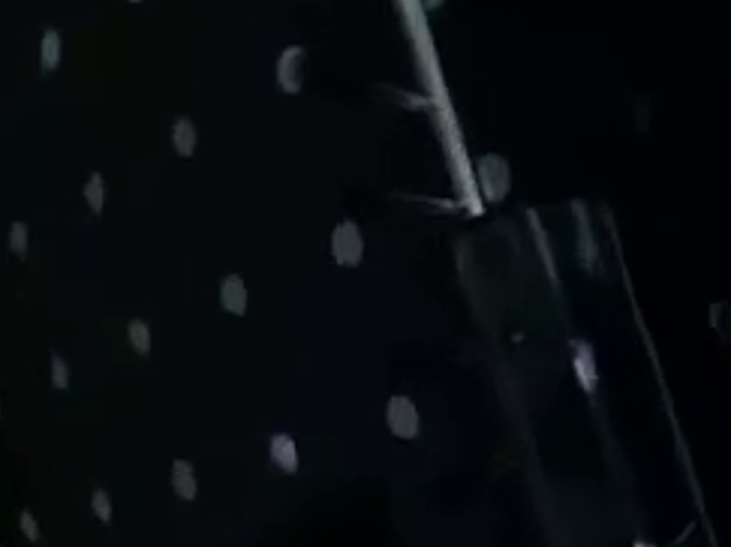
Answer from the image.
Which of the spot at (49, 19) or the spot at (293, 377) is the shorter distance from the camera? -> spot at (293, 377)
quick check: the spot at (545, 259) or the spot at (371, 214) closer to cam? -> spot at (545, 259)
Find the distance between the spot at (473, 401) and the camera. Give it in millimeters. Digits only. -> 164
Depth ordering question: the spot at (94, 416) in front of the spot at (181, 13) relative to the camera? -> no
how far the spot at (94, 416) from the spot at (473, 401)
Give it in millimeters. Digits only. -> 108
